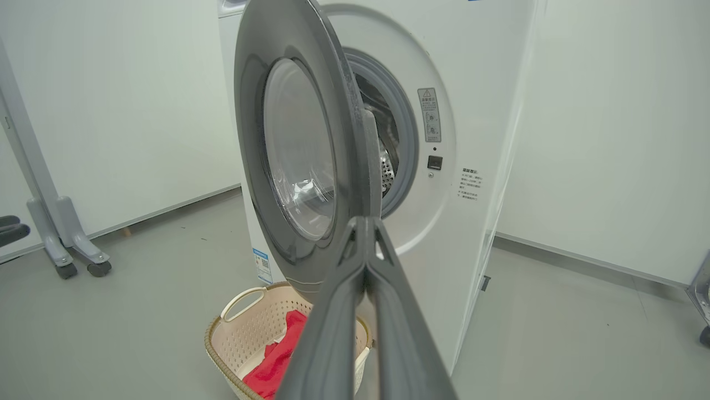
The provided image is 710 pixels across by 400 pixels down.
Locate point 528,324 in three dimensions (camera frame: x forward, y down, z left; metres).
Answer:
(0.754, 0.291, -0.494)

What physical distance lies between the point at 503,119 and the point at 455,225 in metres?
0.171

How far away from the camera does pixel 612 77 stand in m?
0.710

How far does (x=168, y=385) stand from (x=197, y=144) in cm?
99.4

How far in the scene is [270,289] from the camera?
65.0cm

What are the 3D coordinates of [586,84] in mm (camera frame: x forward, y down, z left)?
(749, -392, -668)

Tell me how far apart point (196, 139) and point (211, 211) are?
1.259 ft

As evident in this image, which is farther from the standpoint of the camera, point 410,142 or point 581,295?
point 581,295

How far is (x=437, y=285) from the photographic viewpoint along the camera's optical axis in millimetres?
506

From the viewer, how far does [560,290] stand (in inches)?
34.45

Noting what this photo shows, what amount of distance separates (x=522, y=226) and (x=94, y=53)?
5.210 feet

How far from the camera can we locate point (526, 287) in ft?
2.931

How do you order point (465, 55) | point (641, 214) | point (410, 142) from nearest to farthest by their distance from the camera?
point (465, 55), point (410, 142), point (641, 214)

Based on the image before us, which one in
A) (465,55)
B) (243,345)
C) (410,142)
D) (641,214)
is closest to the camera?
(465,55)

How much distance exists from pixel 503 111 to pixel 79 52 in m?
1.227

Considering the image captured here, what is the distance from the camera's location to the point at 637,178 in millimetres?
757

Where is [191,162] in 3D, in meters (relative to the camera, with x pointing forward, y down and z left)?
(1.208, -0.263, 0.728)

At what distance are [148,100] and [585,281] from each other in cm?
172.0

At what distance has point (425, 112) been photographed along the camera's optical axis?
42.3cm

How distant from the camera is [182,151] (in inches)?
45.91

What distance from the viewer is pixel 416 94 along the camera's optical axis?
42.0 cm

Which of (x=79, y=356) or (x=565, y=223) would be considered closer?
(x=79, y=356)
